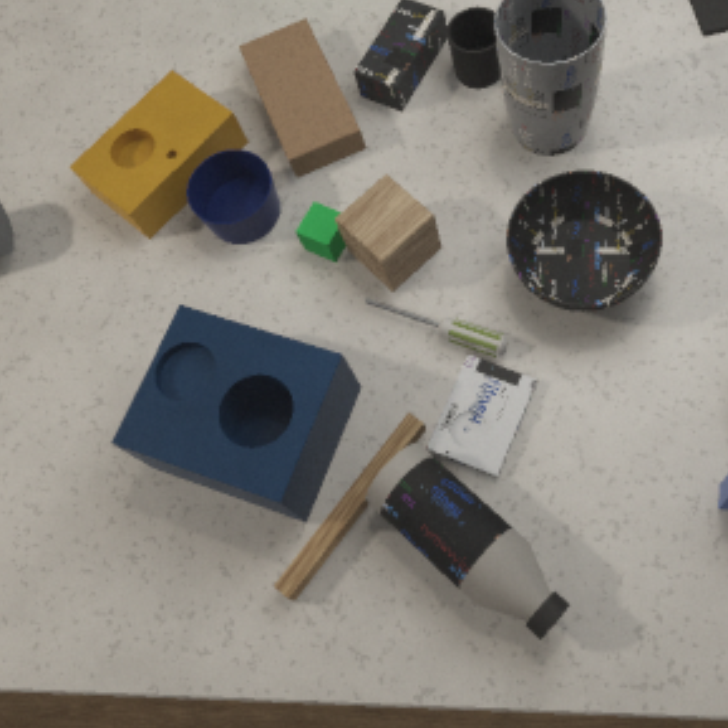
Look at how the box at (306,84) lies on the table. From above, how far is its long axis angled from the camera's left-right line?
About 68°.
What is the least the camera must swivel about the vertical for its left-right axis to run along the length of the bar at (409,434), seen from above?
About 51°.
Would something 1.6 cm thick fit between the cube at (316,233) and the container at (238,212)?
Yes.
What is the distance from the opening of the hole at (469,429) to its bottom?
About 0.3 cm.
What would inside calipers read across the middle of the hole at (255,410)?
About 5.3 cm.
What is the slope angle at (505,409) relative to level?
About 1°.
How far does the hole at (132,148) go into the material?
About 1.5 cm.
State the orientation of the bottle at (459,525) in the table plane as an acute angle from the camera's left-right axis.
About 45°.
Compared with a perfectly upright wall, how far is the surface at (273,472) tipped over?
About 89°.
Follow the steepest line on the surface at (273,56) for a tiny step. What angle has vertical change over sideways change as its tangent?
About 0°.
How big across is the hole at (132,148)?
About 3.9 cm.
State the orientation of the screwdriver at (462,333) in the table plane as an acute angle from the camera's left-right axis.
About 24°.
